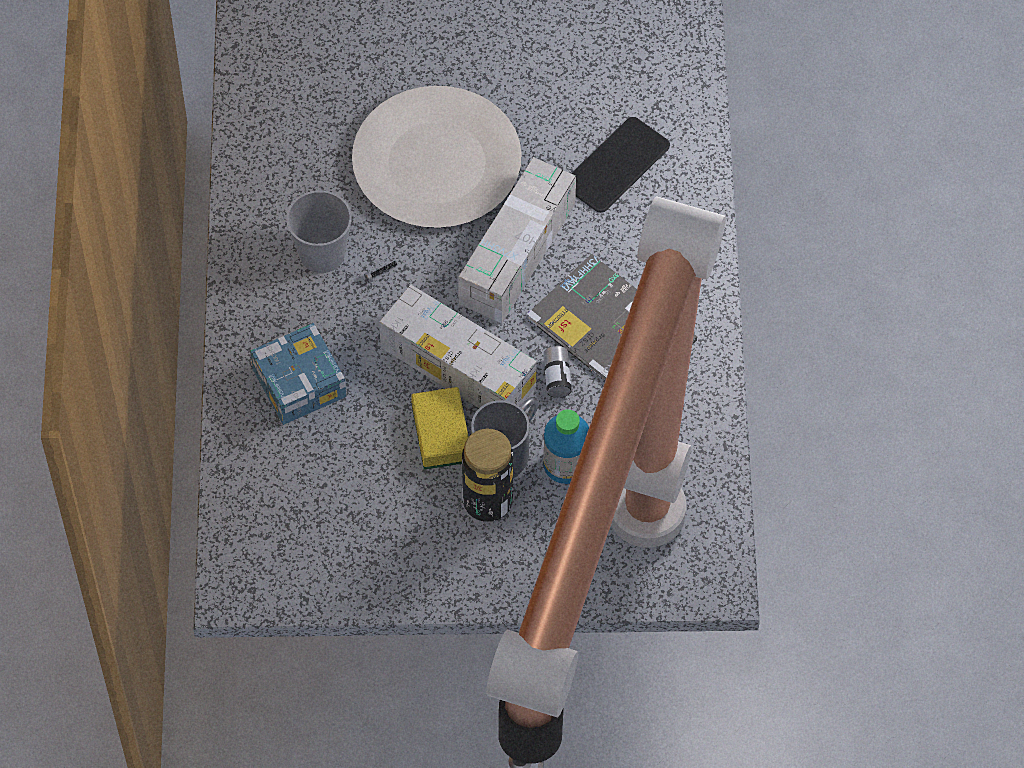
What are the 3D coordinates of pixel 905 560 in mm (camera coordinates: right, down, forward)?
(605, 271, 4858)

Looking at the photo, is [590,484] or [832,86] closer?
[590,484]

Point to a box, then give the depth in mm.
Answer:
(298,373), 4173 mm

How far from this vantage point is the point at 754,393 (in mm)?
5001

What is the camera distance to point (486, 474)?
13.164 ft

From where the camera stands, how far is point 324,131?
4.424 m

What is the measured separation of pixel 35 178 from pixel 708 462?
152.5 cm

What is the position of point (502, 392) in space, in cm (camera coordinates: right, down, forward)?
(-1.2, 1.1, 414.0)

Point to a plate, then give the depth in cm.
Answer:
(436,156), 439.9 cm

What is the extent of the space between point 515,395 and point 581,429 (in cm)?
12.8

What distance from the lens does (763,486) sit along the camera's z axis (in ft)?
16.140

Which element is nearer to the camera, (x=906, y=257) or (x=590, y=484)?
(x=590, y=484)

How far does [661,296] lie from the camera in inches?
140.89

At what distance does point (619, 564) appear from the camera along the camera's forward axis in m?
4.096

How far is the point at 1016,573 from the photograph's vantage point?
4.848m

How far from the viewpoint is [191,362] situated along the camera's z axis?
5.023 meters

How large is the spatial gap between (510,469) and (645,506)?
0.592ft

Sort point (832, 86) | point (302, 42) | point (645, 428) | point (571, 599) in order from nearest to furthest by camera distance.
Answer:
point (571, 599)
point (645, 428)
point (302, 42)
point (832, 86)

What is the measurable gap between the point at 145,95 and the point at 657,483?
1.080m
